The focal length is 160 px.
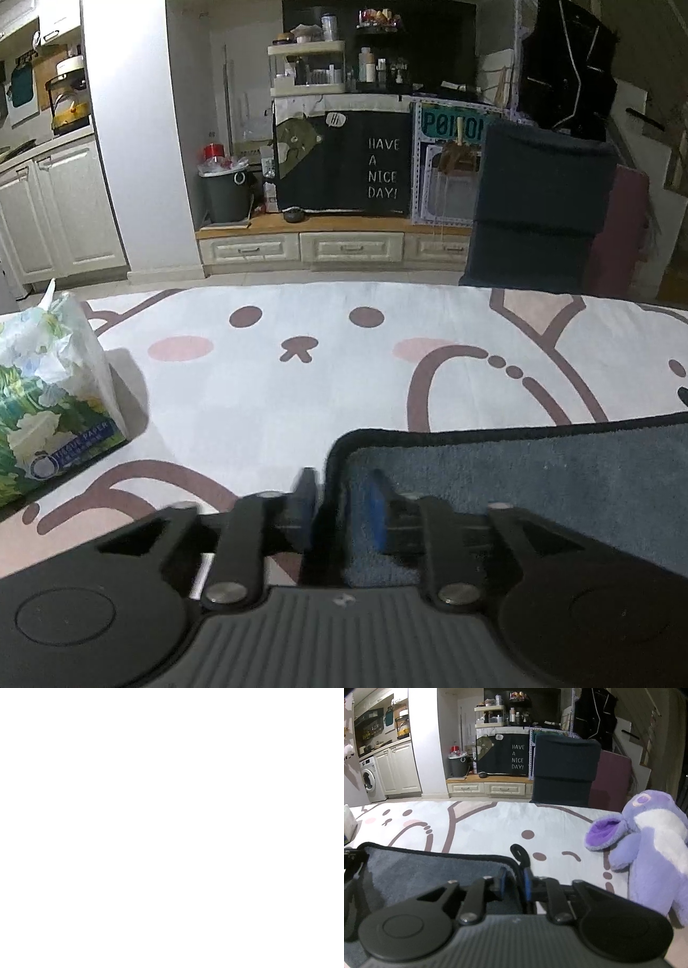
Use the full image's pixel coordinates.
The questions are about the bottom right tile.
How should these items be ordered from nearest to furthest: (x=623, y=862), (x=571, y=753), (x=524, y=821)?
1. (x=623, y=862)
2. (x=524, y=821)
3. (x=571, y=753)

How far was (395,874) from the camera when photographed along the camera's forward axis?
15.9 cm

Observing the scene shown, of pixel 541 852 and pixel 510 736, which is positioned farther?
pixel 510 736

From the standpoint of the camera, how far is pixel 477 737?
1.54m

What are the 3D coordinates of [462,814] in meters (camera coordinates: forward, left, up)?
(0.280, 0.099, 0.035)

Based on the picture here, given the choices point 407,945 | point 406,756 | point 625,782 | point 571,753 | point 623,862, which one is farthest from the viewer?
point 406,756

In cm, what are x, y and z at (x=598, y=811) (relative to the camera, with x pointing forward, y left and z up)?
(29.8, -16.9, 4.5)

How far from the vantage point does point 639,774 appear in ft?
4.81

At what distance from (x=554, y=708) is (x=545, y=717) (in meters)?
0.19

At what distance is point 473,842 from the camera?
0.740 ft

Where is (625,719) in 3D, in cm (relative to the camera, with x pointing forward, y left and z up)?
(108.2, -117.2, 123.3)

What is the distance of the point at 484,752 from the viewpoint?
5.440 feet

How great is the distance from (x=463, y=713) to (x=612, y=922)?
2383mm

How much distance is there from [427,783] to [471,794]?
0.65m

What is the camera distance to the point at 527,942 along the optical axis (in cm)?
4.3

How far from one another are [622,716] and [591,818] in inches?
70.12

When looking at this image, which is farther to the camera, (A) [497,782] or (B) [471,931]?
(A) [497,782]

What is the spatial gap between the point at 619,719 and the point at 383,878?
6.658 feet

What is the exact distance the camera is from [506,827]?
0.25m

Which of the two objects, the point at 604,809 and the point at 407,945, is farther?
the point at 604,809

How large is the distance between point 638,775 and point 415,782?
299.7 centimetres

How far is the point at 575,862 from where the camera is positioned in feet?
0.65

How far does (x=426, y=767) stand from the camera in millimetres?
1680
